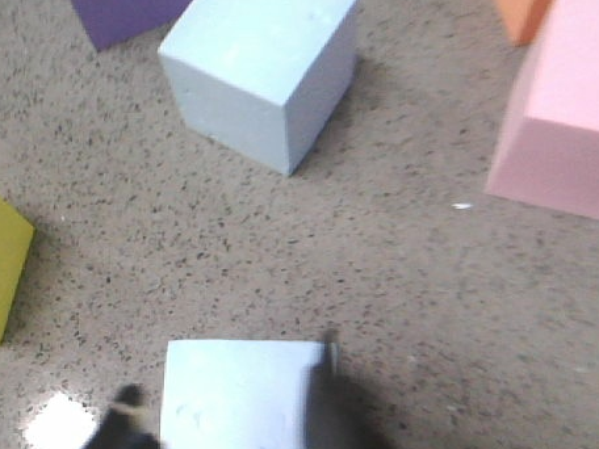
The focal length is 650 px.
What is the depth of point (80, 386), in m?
0.287
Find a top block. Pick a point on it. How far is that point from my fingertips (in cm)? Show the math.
Where the fingertips would meet: pixel (230, 429), depth ≈ 11.7 cm
Top block: pixel (258, 57), depth ≈ 26.1 cm
Forward = object depth - fingertip depth = 26.1 - 11.7 = 14.4 cm
Right of the fingertips ≈ 1.5 cm
Down from the fingertips ≈ -11.1 cm
Straight-line distance = √(forward² + right² + down²) = √(14.4² + 1.5² + (-11.1)²) = 18.2 cm
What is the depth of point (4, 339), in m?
0.301
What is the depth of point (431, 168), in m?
0.296
